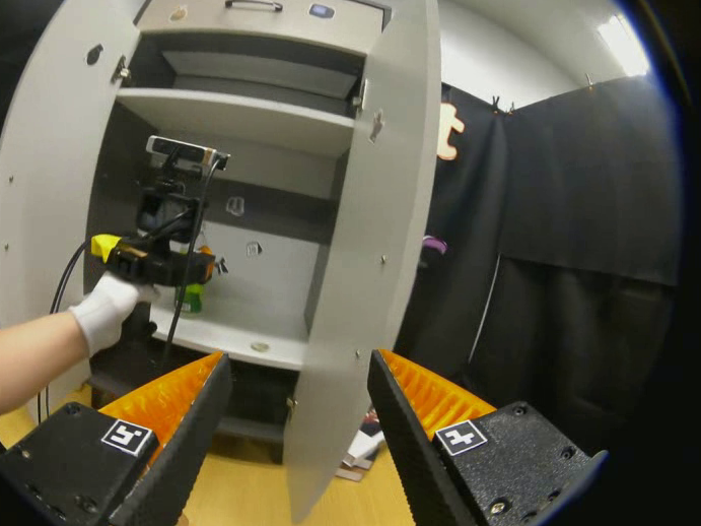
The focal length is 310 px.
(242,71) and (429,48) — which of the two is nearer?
(429,48)

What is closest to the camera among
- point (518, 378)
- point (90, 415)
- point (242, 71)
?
point (90, 415)

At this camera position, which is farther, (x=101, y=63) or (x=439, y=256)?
(x=439, y=256)

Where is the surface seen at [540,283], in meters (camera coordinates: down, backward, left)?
(0.089, -0.915, -0.687)

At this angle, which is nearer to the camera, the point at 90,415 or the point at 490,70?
the point at 90,415

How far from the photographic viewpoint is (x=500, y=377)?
3.196 feet

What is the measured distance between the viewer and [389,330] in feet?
0.795

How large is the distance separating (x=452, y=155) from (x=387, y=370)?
3.475 ft

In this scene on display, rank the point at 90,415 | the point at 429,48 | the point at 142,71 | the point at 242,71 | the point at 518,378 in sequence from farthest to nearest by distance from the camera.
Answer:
1. the point at 518,378
2. the point at 242,71
3. the point at 142,71
4. the point at 429,48
5. the point at 90,415

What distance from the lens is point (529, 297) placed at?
0.949 m

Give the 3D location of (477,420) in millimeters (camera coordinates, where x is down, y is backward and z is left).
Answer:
(58, -80, -45)

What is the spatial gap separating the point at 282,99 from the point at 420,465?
2.550 feet

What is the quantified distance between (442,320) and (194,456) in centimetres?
111.3

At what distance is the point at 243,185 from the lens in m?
0.680

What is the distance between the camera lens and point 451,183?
40.23 inches

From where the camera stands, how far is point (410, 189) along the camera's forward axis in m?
0.242

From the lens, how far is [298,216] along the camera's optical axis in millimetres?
725

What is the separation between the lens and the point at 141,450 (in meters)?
0.051

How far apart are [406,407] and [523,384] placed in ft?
3.588

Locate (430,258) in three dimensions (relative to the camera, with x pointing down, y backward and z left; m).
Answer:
(-0.016, -1.045, -0.282)

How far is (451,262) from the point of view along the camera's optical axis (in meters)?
1.066

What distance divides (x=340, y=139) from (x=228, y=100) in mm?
226

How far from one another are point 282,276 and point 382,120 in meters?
0.521
